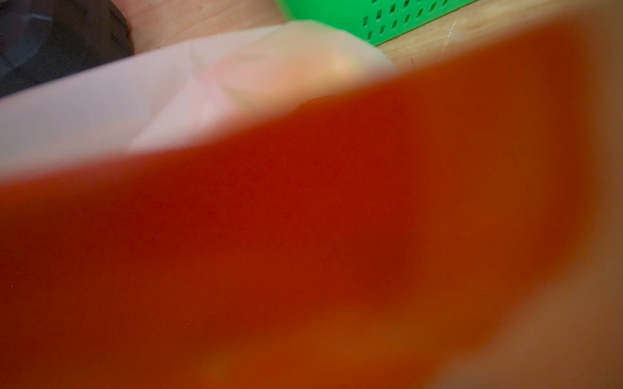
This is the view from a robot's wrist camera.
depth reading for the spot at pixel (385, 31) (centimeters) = 13.2
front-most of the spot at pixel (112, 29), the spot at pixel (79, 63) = spot at pixel (79, 63)
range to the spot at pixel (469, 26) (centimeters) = 13.7
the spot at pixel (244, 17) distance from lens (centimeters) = 19.0
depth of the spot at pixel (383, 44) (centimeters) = 14.8
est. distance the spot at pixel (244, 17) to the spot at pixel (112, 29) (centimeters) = 12.0
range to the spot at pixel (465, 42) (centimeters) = 13.5
